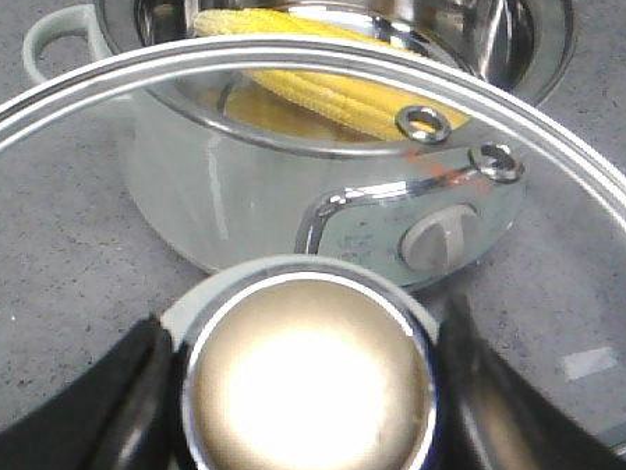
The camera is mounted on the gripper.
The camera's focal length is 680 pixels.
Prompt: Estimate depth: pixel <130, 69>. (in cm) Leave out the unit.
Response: 17.1

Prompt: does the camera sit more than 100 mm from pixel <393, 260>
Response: yes

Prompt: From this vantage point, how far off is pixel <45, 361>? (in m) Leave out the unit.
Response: 0.357

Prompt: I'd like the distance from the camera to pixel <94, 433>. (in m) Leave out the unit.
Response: 0.082

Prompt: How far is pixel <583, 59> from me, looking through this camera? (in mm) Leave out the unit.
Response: 528

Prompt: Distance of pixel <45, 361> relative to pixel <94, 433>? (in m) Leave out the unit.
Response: 0.300

